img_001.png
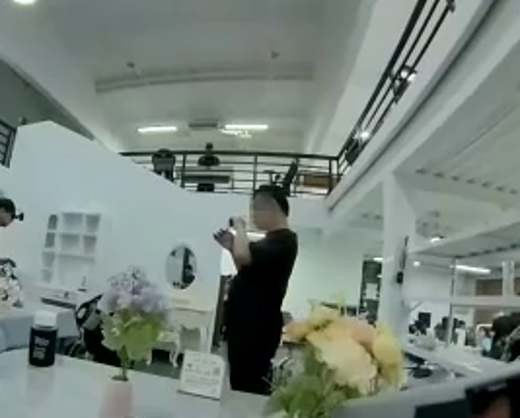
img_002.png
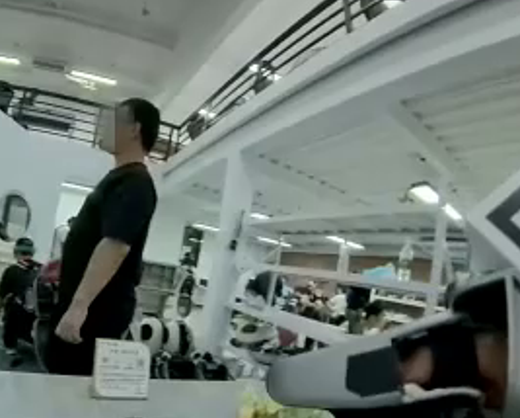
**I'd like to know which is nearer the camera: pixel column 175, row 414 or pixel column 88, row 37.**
pixel column 175, row 414

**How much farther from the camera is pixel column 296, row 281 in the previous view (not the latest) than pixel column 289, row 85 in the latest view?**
3.53 m

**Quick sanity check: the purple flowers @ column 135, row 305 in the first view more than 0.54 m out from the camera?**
no

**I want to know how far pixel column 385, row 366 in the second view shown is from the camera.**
0.13 m

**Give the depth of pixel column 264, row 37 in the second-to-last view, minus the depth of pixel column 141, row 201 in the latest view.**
4.97 m

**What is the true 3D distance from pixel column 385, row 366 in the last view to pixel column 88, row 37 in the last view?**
7.84 m

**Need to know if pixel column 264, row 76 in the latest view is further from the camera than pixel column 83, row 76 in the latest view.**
no

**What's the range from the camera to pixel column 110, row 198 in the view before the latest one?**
3.89 m

